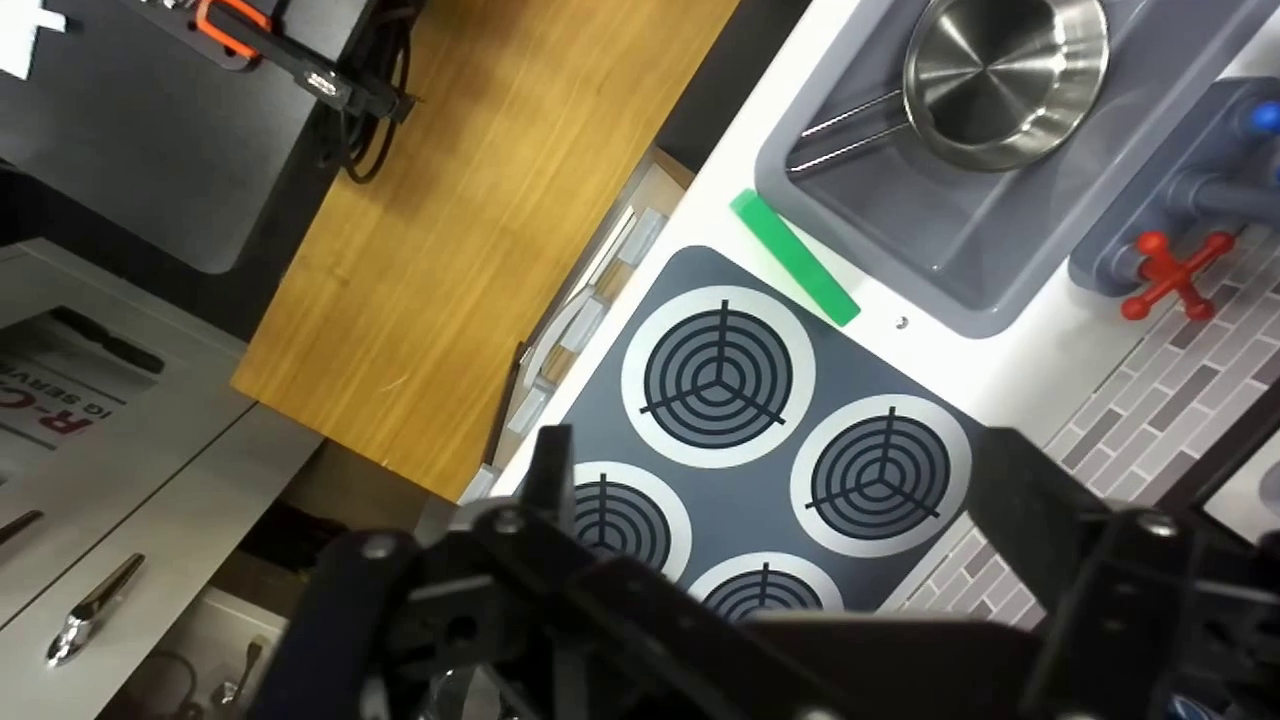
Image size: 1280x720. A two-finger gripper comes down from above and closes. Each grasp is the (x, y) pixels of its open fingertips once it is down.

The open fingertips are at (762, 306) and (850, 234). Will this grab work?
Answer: Yes

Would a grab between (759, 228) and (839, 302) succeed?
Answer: No

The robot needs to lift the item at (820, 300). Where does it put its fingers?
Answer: [[767, 280], [820, 234]]

